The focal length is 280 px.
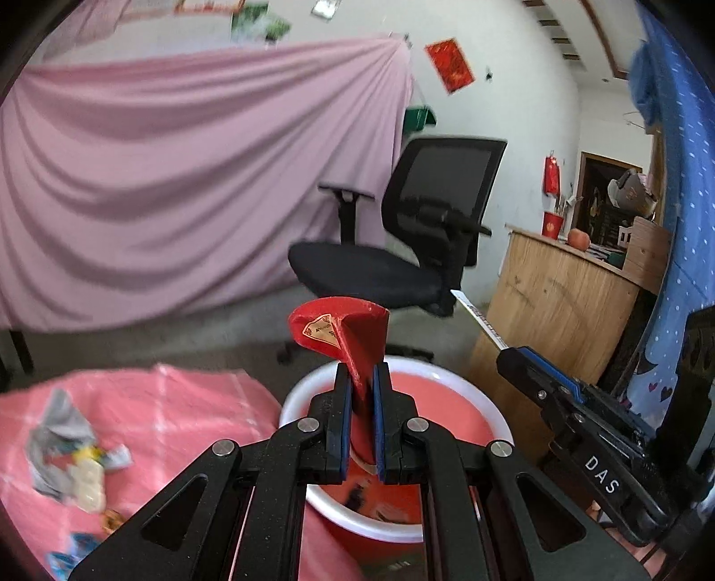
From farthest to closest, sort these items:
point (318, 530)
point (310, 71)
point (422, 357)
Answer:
point (422, 357)
point (310, 71)
point (318, 530)

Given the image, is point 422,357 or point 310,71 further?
point 422,357

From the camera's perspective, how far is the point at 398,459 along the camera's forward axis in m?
0.068

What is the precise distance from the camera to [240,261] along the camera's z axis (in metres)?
0.916

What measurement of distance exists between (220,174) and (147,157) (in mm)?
283

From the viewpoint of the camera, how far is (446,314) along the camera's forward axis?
27.01 inches

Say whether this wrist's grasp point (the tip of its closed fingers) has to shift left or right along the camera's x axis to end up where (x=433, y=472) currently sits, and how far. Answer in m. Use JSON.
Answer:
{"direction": "right", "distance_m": 0.019}

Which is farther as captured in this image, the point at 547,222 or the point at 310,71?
the point at 310,71

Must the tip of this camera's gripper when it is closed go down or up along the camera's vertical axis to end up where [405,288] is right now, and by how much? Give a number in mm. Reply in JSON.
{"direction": "up", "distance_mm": 65}

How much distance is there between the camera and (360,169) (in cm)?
103.3

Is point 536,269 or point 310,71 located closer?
point 536,269

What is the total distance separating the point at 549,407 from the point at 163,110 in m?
1.099

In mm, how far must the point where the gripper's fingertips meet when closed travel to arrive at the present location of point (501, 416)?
283

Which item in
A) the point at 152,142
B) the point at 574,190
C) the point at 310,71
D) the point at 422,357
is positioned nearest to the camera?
the point at 152,142

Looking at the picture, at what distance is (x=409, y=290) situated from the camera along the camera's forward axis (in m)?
0.646

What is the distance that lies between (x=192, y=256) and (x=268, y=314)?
441 mm

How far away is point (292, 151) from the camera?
0.885m

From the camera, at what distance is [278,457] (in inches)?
2.43

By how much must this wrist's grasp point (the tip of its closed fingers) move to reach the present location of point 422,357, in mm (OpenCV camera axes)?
(279, 209, 1019)

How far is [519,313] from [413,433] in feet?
2.364

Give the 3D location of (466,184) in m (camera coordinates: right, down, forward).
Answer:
(0.336, -0.364, 0.755)

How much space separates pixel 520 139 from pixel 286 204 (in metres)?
1.926

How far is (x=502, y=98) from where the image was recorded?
4.422 feet

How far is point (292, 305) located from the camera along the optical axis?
47.44 inches

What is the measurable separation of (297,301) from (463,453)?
1.180m

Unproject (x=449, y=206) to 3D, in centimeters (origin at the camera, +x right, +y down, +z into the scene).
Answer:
(29.0, -30.2, 80.2)

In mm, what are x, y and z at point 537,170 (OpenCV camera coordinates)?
(1626, -1195, 1893)
